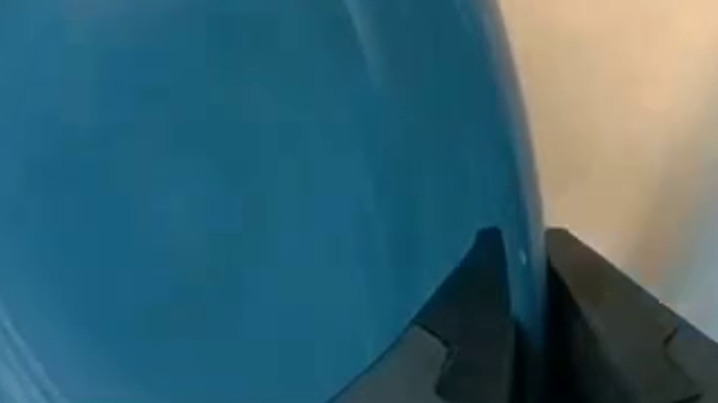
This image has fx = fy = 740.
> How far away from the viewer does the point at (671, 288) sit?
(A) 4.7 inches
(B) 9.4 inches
B
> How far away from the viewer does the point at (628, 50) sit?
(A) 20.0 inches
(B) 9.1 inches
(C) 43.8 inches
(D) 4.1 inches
B
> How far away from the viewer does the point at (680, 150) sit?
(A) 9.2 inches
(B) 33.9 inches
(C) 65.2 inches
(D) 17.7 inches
A
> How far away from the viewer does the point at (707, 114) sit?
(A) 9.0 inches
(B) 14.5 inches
A
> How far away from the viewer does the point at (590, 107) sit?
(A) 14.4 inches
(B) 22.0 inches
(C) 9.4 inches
C
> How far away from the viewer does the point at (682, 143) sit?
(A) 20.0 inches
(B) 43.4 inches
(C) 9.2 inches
C
